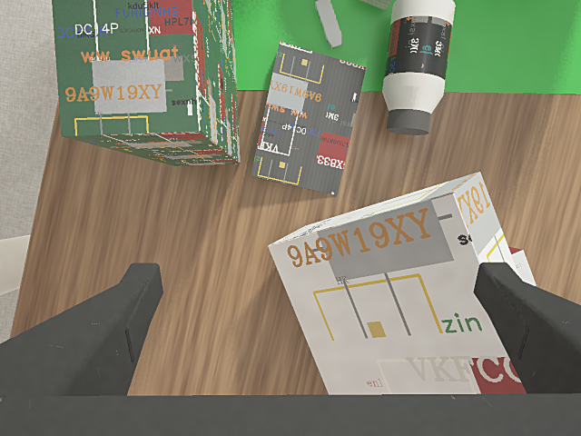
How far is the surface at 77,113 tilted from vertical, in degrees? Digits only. 90
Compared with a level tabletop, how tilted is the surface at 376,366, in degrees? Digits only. 43
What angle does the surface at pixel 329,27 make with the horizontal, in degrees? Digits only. 1
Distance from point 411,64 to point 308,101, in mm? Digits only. 78
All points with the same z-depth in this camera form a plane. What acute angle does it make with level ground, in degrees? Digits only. 4
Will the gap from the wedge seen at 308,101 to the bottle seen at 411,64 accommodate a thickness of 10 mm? Yes.
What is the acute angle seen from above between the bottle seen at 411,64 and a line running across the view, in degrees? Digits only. 83
